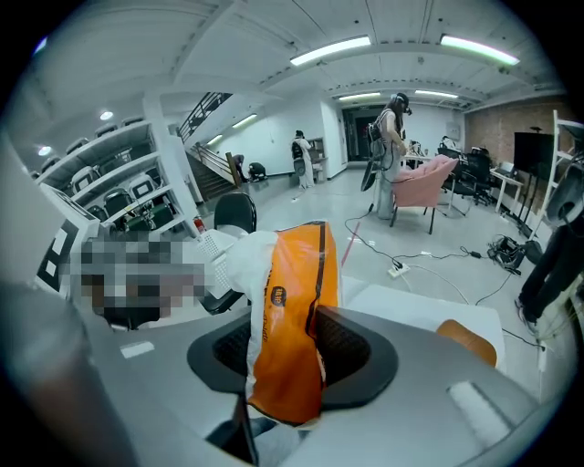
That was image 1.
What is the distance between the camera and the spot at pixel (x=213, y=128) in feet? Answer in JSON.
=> {"result_ft": 13.2}
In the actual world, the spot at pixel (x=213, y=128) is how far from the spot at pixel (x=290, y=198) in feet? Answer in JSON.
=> {"result_ft": 15.0}
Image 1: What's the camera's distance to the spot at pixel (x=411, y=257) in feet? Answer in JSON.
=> {"result_ft": 3.3}
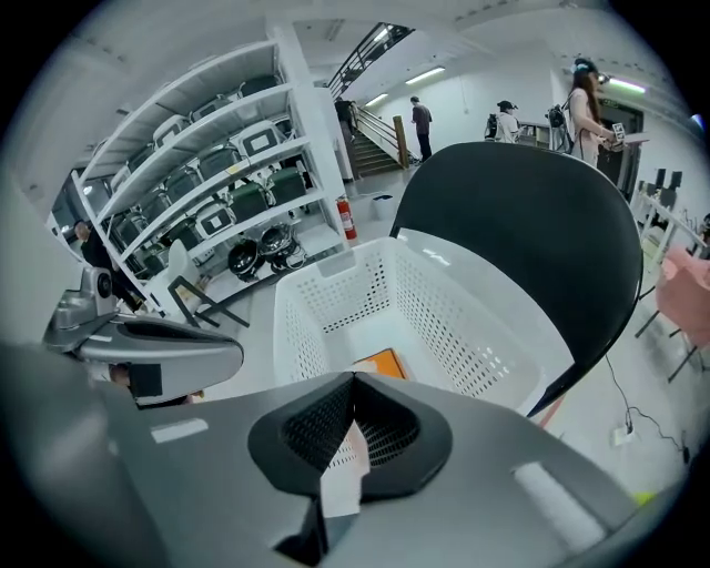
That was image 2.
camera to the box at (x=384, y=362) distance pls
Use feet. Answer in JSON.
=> {"result_ft": 0.9}
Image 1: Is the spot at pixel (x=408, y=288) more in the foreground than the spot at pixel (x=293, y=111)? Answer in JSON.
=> {"result": true}
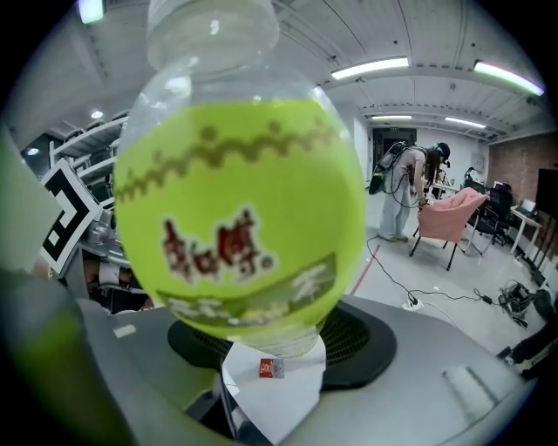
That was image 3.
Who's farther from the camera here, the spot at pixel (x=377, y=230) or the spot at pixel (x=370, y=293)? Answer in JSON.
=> {"result": "spot at pixel (x=377, y=230)"}
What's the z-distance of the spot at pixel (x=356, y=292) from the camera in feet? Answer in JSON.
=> {"result_ft": 3.0}
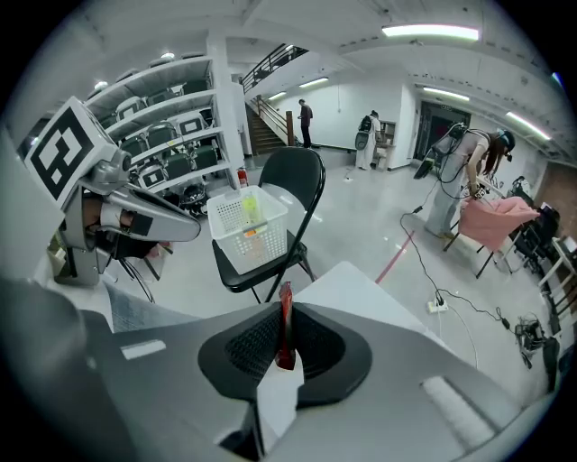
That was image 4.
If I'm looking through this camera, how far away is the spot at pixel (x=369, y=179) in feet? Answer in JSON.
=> {"result_ft": 7.9}
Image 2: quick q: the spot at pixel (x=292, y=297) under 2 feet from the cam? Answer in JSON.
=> {"result": true}
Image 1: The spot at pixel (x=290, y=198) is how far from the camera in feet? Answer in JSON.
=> {"result_ft": 10.0}
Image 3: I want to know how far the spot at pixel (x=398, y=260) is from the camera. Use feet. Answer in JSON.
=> {"result_ft": 3.6}
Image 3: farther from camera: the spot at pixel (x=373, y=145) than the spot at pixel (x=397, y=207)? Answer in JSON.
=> {"result": true}
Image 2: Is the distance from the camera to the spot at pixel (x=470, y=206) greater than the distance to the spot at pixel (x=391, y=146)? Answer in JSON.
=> {"result": false}
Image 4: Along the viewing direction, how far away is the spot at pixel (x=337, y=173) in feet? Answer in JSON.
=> {"result_ft": 8.8}
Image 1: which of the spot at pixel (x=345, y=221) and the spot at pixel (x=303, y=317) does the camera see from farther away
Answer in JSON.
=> {"result": "spot at pixel (x=345, y=221)"}
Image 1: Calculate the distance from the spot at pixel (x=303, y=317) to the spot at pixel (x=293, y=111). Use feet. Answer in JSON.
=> {"result_ft": 16.2}
